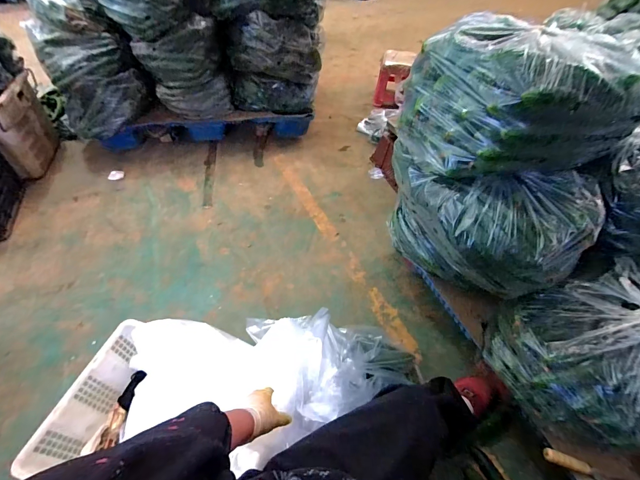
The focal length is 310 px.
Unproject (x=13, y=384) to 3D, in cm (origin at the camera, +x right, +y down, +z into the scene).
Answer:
(-84.3, 39.8, 85.1)

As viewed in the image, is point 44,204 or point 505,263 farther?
point 44,204

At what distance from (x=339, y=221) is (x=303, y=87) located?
0.818 metres

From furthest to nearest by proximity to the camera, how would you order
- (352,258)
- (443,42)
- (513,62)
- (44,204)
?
1. (44,204)
2. (352,258)
3. (443,42)
4. (513,62)

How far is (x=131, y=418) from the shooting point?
28.97 inches

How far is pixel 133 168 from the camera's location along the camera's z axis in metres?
1.608

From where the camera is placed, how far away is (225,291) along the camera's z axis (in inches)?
43.06

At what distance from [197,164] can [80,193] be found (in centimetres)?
54.2

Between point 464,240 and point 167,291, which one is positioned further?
point 167,291

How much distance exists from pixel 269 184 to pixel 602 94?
121.8 cm

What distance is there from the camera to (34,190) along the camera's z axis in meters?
1.438

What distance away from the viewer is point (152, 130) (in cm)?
163.7

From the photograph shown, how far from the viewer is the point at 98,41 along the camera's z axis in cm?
135.7

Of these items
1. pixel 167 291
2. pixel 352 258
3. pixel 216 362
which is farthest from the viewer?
pixel 352 258

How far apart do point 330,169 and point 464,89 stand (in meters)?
1.044

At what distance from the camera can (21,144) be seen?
1.401 m

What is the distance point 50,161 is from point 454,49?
1891mm

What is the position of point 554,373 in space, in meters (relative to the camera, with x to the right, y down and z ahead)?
(0.486, 0.278, 0.643)

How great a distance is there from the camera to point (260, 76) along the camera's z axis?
1.583 meters

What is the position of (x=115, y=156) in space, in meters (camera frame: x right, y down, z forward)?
(-1.097, -0.446, 1.673)

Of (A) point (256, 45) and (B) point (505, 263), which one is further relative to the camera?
(A) point (256, 45)

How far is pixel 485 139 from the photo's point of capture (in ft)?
1.944

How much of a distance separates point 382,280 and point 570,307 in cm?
56.8
